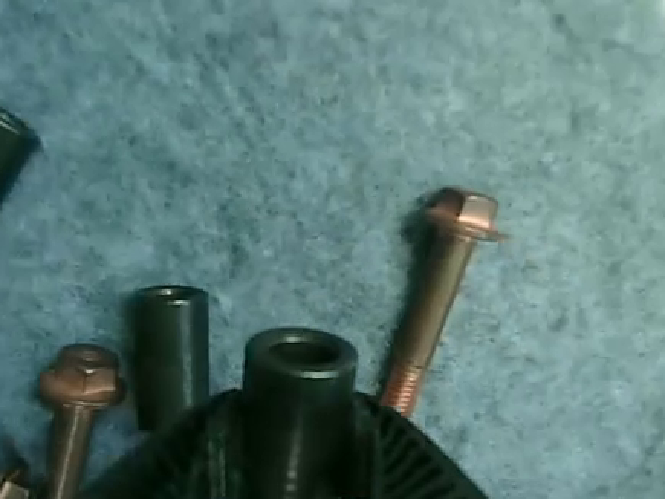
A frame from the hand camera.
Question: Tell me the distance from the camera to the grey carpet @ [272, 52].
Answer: Around 0.165 metres.

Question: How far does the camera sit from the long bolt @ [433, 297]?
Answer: Around 0.171 metres.

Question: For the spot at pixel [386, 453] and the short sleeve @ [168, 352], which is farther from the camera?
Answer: The short sleeve @ [168, 352].

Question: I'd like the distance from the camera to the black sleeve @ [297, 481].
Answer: Around 0.111 metres.

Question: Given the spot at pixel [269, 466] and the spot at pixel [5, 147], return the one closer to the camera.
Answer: The spot at pixel [269, 466].

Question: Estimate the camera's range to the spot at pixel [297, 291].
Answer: Around 0.176 metres.

